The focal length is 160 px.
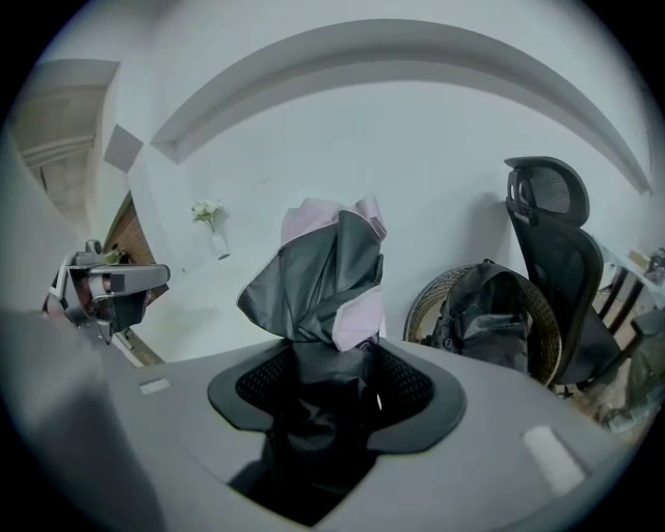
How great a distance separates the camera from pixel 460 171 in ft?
1.40

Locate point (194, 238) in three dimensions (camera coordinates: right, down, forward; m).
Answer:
(-0.809, -0.147, 0.735)

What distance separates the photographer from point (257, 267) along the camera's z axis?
50.2 cm

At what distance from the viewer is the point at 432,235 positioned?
56.1 centimetres

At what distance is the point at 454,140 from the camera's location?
0.38 meters

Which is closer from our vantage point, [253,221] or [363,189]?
[363,189]

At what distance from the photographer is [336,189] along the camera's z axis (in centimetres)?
55.0

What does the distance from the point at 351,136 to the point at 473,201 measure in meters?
0.51

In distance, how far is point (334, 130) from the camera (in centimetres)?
44.7

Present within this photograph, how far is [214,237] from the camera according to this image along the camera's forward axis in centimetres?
66.9

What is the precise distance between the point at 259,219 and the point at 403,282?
71.7cm

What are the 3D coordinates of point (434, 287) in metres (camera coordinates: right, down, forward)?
(0.345, 0.081, 0.479)

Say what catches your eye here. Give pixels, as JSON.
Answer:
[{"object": "folded grey-and-pink fabric umbrella", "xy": [324, 271]}]

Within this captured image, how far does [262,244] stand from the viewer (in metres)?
0.72

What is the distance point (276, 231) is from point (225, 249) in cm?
31.6

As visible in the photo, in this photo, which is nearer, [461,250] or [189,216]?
[461,250]

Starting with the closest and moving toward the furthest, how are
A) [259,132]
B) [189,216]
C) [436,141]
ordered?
[436,141] → [259,132] → [189,216]

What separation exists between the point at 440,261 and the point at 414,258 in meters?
0.12
